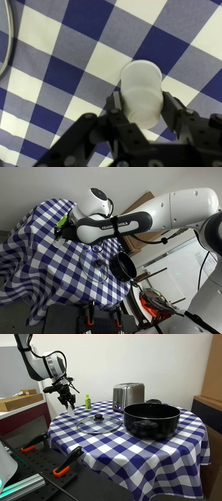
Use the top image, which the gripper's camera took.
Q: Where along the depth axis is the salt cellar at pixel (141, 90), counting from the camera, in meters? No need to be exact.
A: 0.15 m.
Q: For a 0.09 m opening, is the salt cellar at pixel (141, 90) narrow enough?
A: Yes.
